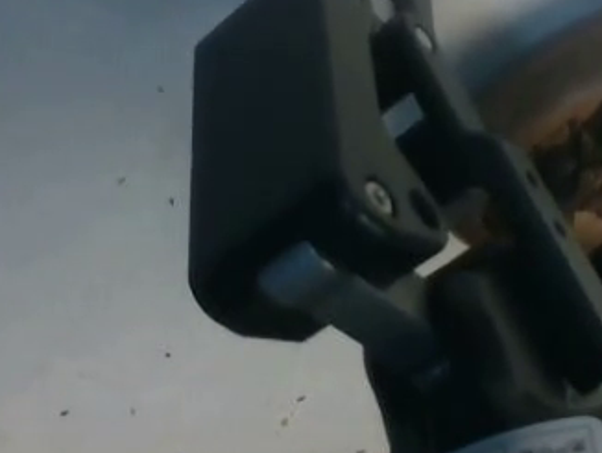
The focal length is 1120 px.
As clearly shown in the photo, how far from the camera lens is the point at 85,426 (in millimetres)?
335

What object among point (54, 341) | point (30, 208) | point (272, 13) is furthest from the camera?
point (54, 341)

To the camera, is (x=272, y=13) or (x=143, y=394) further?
(x=143, y=394)

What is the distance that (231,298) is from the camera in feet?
0.486

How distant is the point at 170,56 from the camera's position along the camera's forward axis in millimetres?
247

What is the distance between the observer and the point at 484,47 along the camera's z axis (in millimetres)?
259

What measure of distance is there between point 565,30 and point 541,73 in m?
0.029

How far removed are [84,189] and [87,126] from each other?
0.019 meters

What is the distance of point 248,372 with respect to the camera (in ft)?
1.082

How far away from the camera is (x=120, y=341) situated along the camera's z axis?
310mm

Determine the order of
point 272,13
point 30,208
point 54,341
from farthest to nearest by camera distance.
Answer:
point 54,341 → point 30,208 → point 272,13

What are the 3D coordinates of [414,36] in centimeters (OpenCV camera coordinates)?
(1.9, -3.1, 18.5)

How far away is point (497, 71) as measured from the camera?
0.264 meters

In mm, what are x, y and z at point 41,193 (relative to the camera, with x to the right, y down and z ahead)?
(-61, -8, 268)

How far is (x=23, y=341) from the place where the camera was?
30.4cm

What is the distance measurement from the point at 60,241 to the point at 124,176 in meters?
0.026

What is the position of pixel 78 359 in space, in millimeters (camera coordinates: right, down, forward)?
(-61, 37, 313)

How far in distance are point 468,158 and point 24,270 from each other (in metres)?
0.144

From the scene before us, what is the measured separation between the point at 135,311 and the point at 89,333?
1.4cm

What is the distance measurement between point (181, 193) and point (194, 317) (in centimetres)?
4.7

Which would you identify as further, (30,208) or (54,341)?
(54,341)

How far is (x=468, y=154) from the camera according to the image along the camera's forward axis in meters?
0.179

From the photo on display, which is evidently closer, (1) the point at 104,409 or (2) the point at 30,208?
(2) the point at 30,208
